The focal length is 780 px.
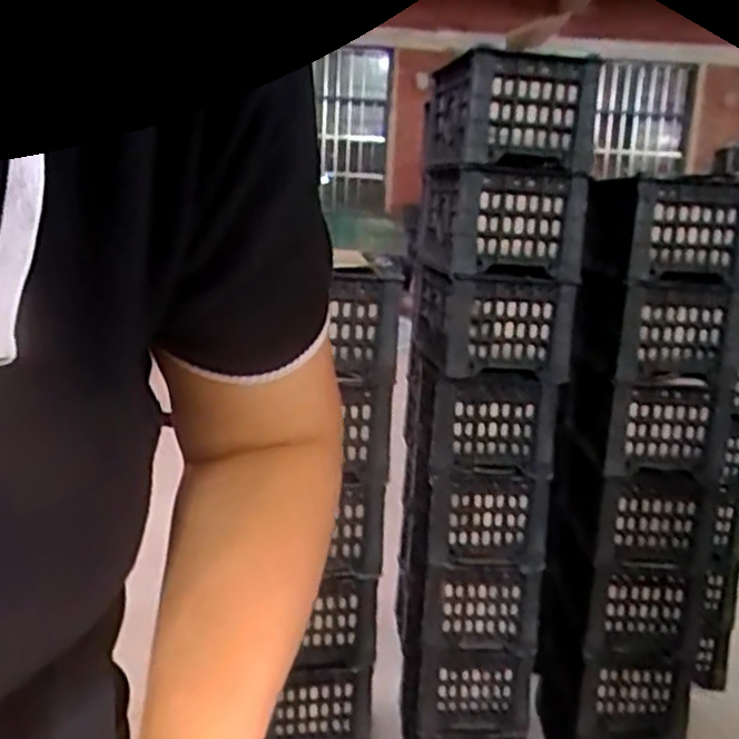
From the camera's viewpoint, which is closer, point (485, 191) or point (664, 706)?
point (485, 191)

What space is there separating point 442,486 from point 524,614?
30.4 cm

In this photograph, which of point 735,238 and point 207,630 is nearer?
point 207,630

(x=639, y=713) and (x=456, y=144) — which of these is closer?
(x=456, y=144)

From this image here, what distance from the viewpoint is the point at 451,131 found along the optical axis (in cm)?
124.5

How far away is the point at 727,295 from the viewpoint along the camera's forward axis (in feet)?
4.04

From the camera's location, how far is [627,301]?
124.7cm

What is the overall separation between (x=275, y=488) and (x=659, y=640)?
1245mm

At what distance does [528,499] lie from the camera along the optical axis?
1.29 meters

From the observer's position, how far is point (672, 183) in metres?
1.19

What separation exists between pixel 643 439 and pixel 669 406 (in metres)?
0.07

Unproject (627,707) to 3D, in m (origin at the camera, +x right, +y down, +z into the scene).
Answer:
(0.460, 0.603, 1.401)

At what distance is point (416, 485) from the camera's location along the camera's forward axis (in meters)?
1.51

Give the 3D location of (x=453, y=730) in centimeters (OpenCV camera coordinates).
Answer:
(14.8, 63.6, 138.2)

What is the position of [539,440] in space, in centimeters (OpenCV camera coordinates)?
(27.3, 11.4, 126.2)

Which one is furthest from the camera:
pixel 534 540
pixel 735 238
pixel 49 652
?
pixel 534 540

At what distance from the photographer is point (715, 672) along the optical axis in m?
1.82

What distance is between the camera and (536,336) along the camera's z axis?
3.987 feet

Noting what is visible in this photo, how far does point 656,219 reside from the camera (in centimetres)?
121.5

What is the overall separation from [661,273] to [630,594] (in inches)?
22.01

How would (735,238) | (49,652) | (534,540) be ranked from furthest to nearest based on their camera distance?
(534,540)
(735,238)
(49,652)

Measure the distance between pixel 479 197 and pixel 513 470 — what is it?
0.44m

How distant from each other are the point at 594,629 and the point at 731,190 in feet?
2.52
